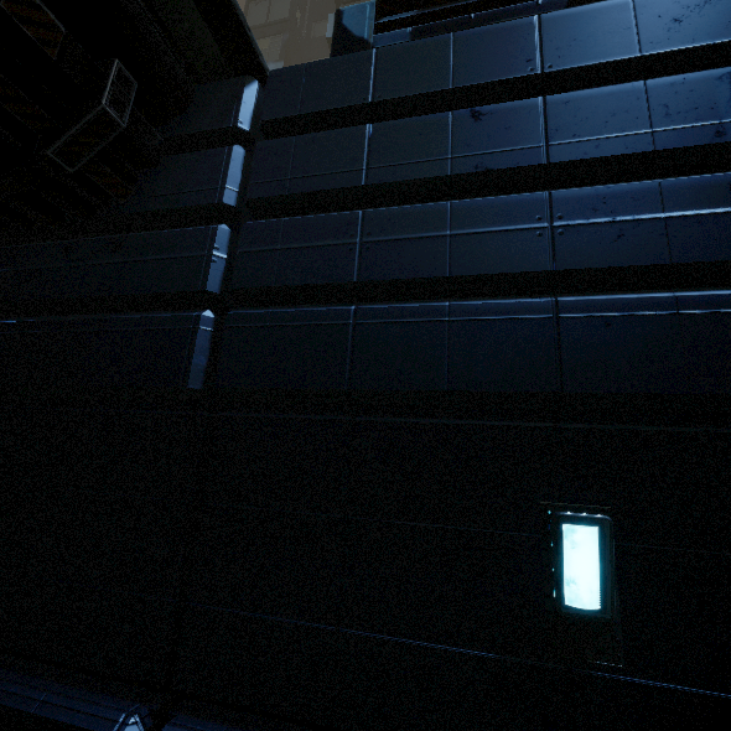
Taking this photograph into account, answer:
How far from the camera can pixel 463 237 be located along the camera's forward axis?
10.4 ft

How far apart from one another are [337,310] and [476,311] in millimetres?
1102

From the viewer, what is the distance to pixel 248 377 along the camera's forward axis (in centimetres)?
330

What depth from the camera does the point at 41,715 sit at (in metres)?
2.91

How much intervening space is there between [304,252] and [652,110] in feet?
9.71

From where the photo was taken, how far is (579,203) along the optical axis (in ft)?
9.92

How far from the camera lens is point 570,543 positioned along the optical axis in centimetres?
248

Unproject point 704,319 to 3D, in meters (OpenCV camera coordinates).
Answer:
(2.21, -0.31, 2.59)

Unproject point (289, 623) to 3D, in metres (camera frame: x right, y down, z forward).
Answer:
(-0.56, 1.88, 2.87)

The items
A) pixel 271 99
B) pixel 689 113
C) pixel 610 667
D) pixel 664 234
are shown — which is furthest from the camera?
pixel 271 99

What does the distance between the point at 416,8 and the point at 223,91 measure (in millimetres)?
2519

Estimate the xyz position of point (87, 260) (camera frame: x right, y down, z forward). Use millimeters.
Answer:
(-2901, -1098, 4162)

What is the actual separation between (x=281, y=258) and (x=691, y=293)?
311cm

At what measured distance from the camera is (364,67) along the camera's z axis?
3.97 metres

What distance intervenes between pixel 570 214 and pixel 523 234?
37cm

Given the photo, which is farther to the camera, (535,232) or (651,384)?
(535,232)

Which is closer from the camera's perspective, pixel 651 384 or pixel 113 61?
pixel 651 384

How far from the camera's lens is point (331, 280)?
3367 millimetres

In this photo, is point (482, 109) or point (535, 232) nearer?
point (535, 232)

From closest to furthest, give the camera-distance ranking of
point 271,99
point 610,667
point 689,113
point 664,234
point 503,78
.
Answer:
1. point 610,667
2. point 664,234
3. point 689,113
4. point 503,78
5. point 271,99

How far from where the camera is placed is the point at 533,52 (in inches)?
139

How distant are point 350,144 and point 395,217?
3.18 ft

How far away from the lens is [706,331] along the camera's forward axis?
8.41 ft
